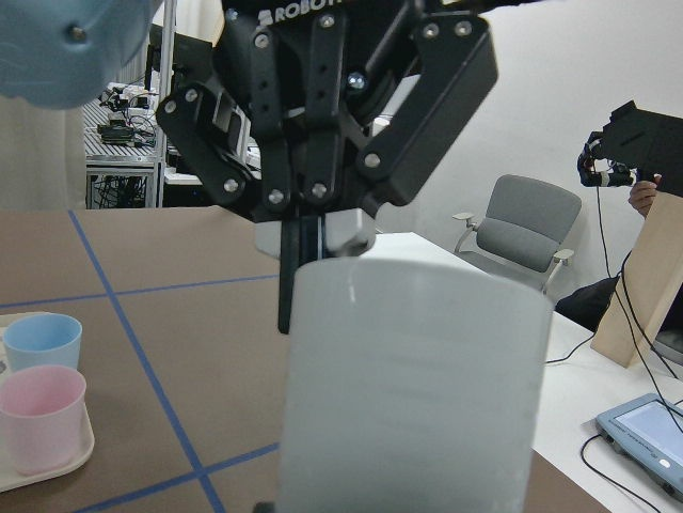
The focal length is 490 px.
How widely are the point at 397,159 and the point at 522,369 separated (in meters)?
0.071

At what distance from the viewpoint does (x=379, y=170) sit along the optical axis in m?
0.155

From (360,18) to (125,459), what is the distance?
1.685 ft

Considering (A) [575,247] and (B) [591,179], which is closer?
(B) [591,179]

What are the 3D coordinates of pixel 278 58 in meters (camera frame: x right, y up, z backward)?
(-0.023, 0.070, -0.175)

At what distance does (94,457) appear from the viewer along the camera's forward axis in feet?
1.677

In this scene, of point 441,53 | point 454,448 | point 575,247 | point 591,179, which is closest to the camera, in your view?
point 454,448

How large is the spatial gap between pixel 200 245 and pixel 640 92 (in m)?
2.114

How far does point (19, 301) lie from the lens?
29.02 inches

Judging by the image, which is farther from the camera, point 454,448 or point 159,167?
point 159,167

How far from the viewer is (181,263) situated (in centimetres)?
95.5

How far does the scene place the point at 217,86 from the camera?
19.7cm

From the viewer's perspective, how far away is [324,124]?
0.526 feet

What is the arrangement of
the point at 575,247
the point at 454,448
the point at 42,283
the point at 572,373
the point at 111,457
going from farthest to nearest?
the point at 575,247
the point at 572,373
the point at 42,283
the point at 111,457
the point at 454,448

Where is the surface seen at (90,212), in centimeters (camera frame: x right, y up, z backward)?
(-56.3, 9.5, -109.9)

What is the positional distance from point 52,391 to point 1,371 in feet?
0.495

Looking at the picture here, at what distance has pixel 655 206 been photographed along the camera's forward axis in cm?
106.1

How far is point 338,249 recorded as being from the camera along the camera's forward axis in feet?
0.529

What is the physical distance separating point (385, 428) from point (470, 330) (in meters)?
0.031

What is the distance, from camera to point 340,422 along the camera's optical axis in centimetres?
12.2

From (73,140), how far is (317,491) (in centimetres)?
172.7

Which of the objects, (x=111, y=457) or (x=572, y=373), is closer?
(x=111, y=457)

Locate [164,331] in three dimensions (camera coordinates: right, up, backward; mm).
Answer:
(-267, -115, -740)
